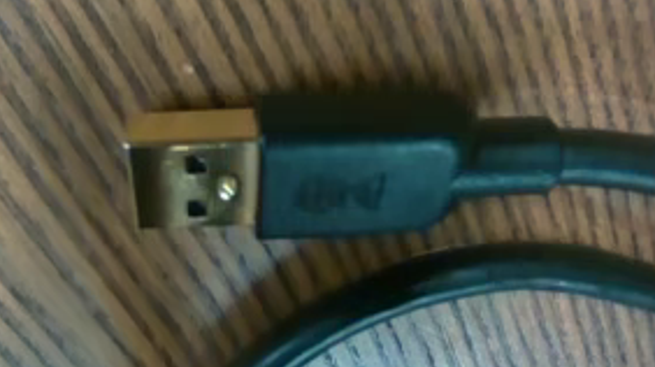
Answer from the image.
How far away from the viewer does the surface at [110, 175] sit, in centimetres? Number only. -> 7.6
Distance from camera: which is greater, the surface at [507, 349] or the surface at [430, 114]? -> surface at [507, 349]
Would you say the surface at [117, 196] sits under 10 cm away from the camera? -> Yes
